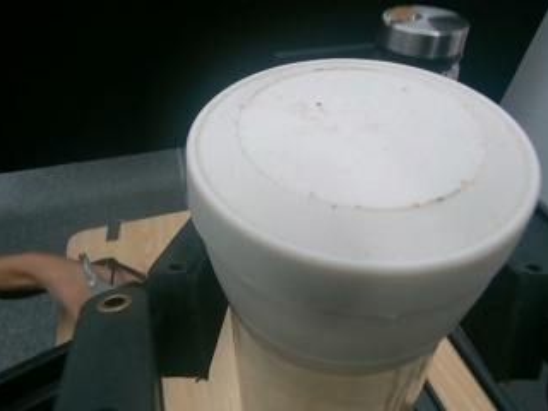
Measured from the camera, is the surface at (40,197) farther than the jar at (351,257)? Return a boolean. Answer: True
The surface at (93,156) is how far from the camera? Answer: 158.5 centimetres
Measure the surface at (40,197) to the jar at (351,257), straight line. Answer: 185.8 centimetres
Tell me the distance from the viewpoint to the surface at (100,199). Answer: 161.6 centimetres
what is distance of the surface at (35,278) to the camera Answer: 46.7 centimetres
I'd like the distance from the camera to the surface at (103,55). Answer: 132.3 centimetres
